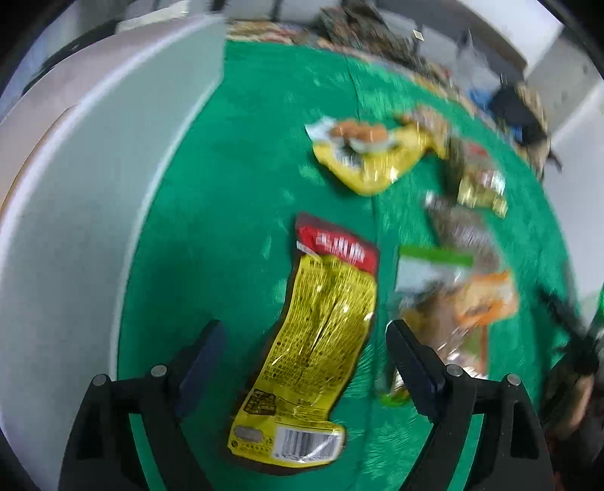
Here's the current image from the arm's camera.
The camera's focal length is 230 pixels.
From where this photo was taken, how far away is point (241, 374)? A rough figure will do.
12 cm

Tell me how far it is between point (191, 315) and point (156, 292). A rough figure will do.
3 cm

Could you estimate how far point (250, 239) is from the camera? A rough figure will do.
15 cm

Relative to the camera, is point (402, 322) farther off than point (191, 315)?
no

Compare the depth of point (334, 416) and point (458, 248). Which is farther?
point (458, 248)

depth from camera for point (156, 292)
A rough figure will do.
12 cm

